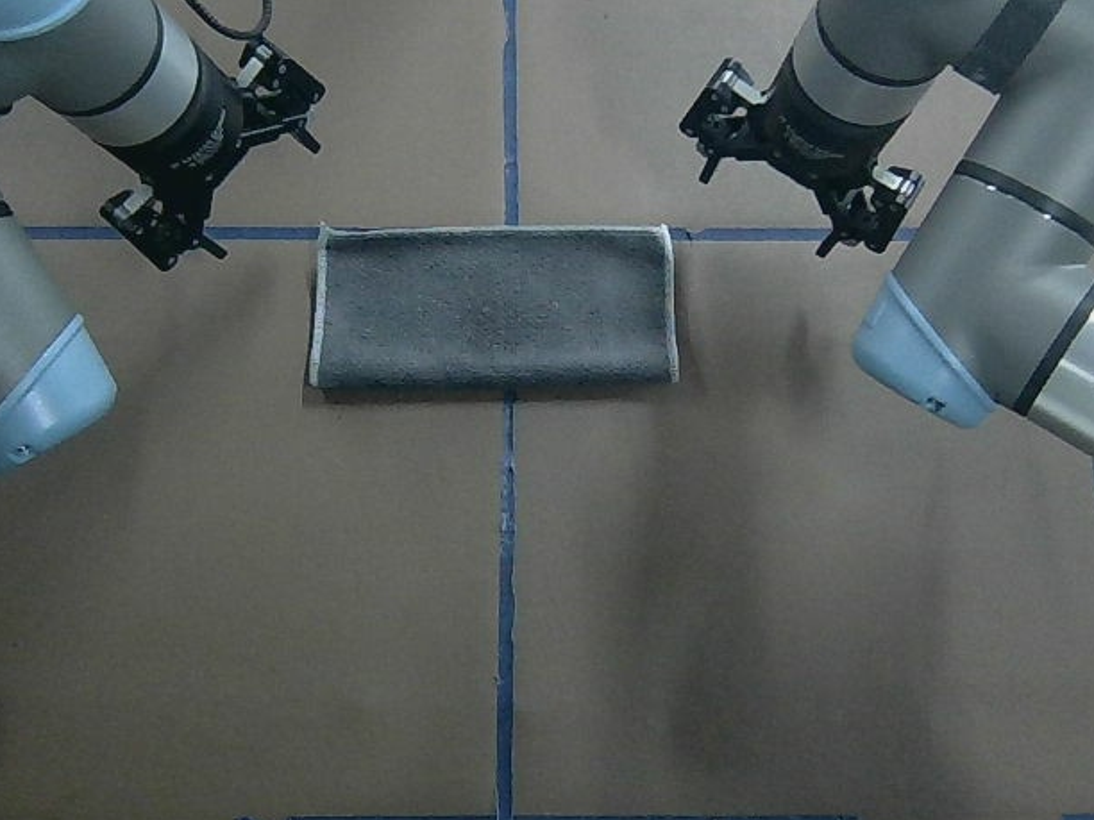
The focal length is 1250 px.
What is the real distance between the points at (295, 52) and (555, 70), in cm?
19.6
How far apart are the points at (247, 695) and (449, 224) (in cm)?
34.8
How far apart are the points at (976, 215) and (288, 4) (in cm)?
58.6
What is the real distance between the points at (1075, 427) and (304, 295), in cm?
52.0
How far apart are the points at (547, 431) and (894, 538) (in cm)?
23.9
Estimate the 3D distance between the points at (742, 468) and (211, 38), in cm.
51.4
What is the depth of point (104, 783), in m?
0.764
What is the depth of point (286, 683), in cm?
78.7
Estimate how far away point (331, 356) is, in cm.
84.8
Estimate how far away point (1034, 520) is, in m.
0.824
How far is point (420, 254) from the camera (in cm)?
88.2
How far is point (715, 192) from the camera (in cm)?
90.7
